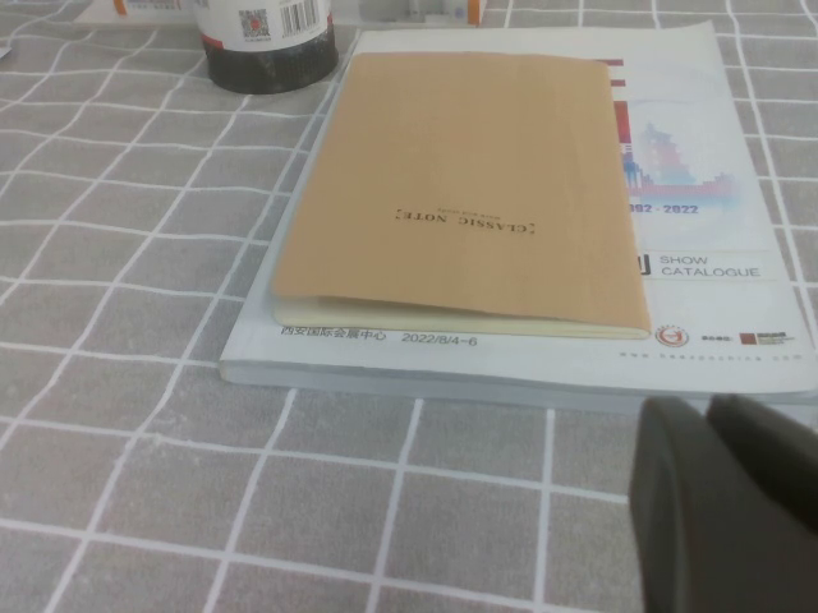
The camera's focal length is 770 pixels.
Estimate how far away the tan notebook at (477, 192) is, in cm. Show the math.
True size ≈ 14.1 cm
Opposite edges: (305, 186), (626, 198)
Size in the image = √((626 - 305)² + (198 - 186)²) = 321 px
Depth = focal length × true size / size in the image = 770 × 14.1 / 321 = 33.8 cm
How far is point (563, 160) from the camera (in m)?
0.36
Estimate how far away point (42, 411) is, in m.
0.29
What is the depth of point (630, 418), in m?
0.27
